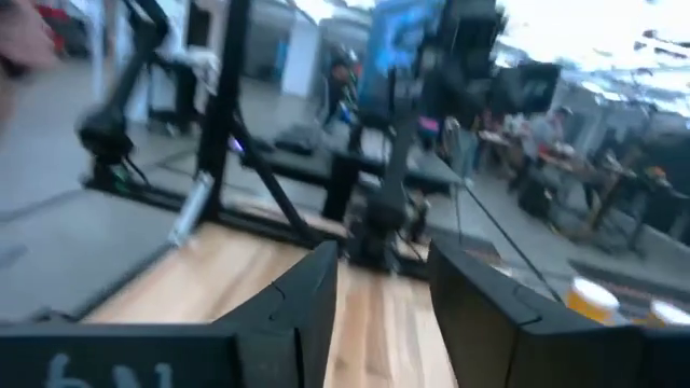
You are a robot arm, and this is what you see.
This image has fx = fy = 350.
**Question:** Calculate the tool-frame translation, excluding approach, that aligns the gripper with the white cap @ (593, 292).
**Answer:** 270mm to the right, 190mm down

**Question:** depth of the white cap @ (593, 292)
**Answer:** 399mm

